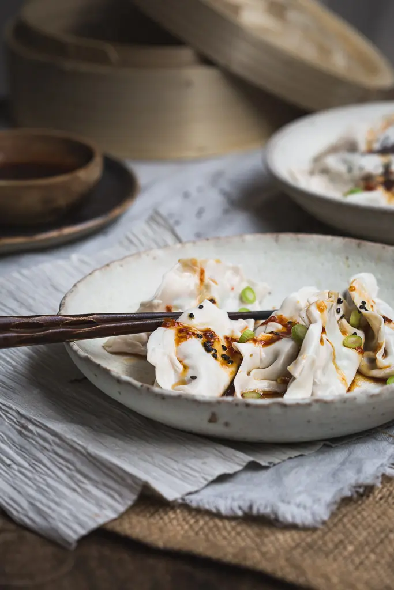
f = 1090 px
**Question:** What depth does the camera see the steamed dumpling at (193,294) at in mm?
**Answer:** 589 millimeters

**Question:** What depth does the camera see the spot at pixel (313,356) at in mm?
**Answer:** 530 millimeters

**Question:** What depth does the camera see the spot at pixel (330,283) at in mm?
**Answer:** 631 millimeters

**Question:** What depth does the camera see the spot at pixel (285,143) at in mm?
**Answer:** 778 millimeters

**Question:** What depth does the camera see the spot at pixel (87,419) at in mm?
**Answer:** 555 millimeters

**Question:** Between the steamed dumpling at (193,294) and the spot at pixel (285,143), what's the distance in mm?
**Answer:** 227 millimeters

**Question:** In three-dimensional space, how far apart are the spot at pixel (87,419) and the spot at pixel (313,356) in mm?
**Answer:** 120 millimeters

